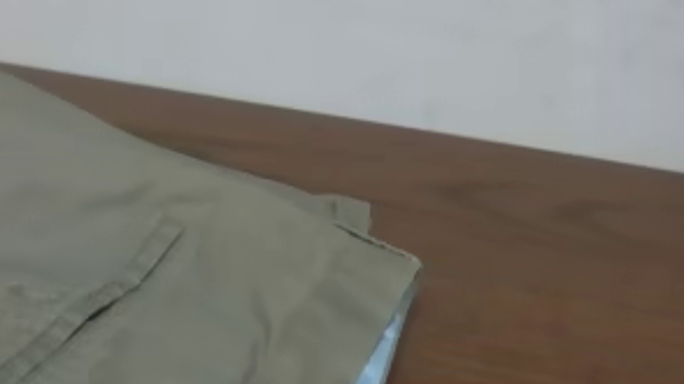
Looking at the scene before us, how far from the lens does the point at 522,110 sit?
1.925ft

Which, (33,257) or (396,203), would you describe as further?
(396,203)

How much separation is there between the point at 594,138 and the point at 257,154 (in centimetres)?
26.0

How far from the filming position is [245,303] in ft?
1.10

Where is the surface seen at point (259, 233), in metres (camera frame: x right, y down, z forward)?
(-0.039, 0.021, 0.375)

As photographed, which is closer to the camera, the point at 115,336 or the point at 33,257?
the point at 115,336

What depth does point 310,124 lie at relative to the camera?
0.61 m

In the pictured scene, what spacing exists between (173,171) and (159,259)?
2.31 inches

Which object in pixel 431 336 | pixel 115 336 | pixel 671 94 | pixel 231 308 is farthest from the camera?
pixel 671 94

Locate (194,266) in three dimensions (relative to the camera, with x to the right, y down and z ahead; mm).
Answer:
(-66, 34, 351)

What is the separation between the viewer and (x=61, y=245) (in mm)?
358

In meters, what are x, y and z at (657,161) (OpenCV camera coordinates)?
(0.250, -0.025, 0.579)

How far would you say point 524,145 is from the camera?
1.967 ft

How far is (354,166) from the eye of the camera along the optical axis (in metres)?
0.55

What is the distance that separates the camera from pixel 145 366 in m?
0.29

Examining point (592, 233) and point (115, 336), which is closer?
point (115, 336)

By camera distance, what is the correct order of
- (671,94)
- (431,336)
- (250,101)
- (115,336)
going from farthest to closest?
(250,101) > (671,94) > (431,336) > (115,336)

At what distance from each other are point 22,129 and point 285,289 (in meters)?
0.16

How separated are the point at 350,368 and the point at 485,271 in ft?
0.49

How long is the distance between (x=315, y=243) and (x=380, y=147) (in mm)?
221

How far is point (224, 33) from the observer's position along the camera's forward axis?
0.62 meters

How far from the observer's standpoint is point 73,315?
31.4cm

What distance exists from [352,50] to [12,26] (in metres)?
0.28
